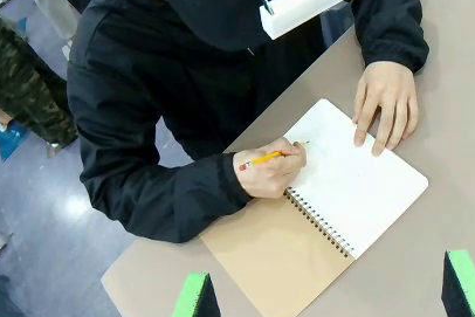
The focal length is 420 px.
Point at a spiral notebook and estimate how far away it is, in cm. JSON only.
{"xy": [283, 247], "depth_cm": 56.4}
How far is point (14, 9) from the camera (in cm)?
279.7
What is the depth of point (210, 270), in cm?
58.0
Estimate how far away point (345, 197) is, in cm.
56.9
